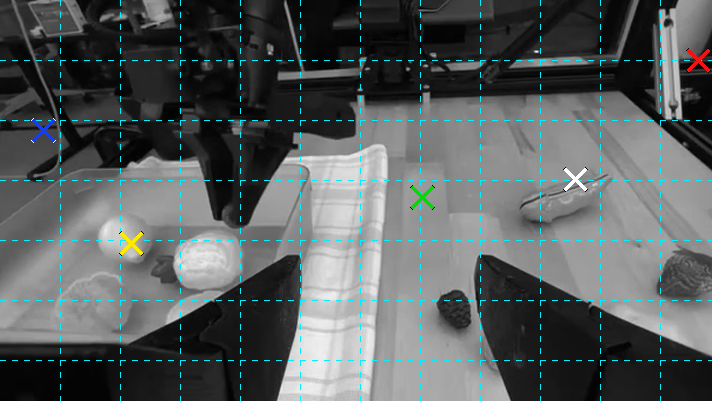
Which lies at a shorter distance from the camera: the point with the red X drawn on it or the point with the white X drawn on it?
The point with the white X drawn on it.
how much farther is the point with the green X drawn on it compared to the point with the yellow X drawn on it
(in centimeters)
Approximately 7.1 cm.
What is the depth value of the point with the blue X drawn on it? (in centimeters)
Approximately 290.5 cm.
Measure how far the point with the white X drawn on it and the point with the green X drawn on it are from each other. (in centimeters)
Approximately 14.7 cm.
